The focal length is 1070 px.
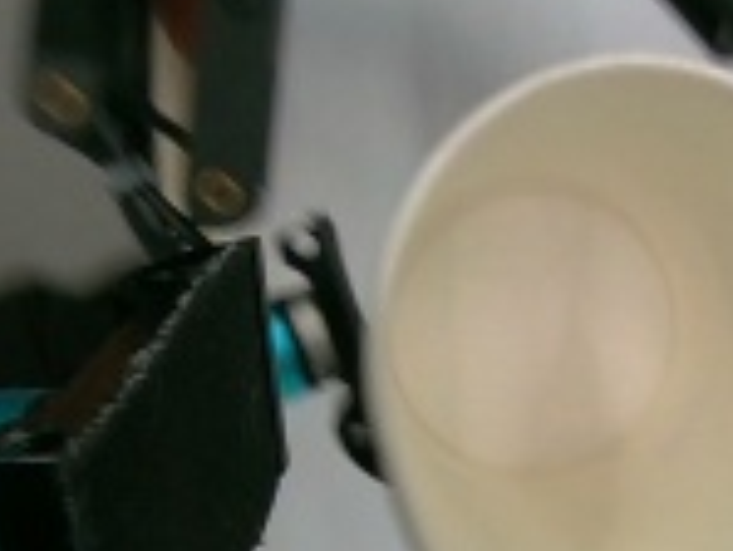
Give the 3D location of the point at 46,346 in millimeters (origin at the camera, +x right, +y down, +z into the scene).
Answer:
(-109, 26, 400)

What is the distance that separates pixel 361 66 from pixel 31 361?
168mm

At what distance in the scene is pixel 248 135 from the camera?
5.83 inches

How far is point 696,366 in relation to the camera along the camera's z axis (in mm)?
152

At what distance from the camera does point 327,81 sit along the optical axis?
0.31 meters

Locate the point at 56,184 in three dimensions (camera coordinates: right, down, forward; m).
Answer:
(-0.313, -0.091, 1.200)

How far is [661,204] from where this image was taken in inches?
5.78

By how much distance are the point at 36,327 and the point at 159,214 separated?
0.872 ft

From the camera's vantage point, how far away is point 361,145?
0.972ft

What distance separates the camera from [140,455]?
0.08 m

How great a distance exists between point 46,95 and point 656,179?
0.261 ft

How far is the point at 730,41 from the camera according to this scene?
0.15 m

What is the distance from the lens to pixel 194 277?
98mm

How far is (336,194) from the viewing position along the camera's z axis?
0.29m

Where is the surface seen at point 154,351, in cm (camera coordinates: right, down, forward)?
(-1.6, 0.6, 8.6)
